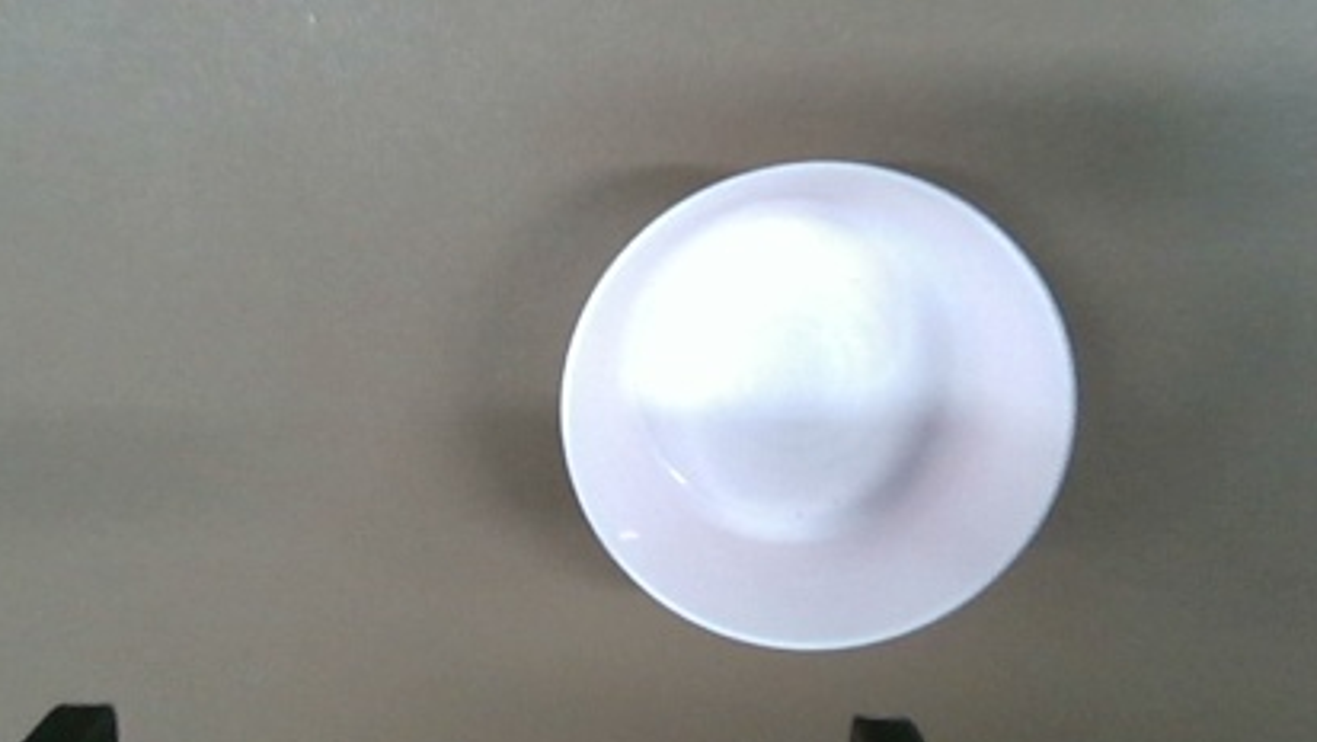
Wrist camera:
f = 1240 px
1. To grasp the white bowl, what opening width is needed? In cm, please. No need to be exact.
12
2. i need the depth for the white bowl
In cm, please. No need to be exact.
33
